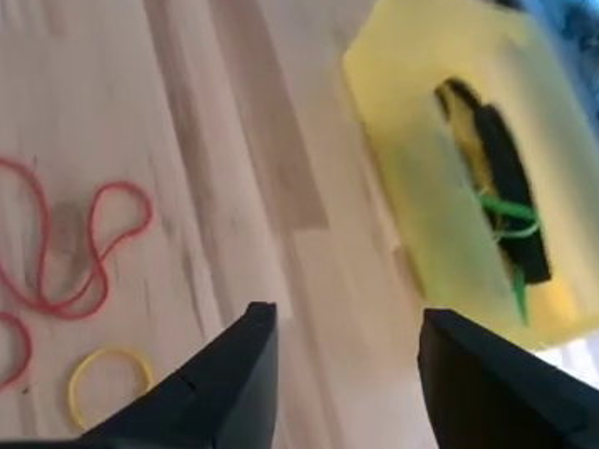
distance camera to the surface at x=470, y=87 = 450 mm
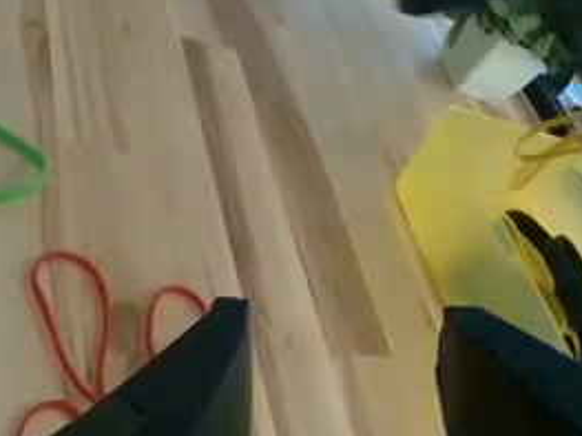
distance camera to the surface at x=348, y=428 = 345 mm
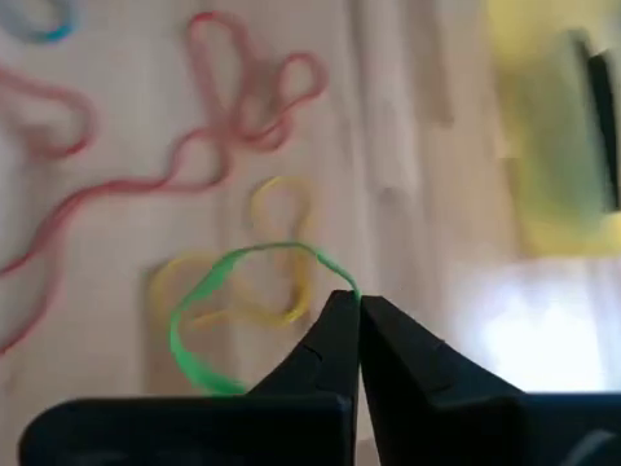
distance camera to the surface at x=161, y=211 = 200 mm
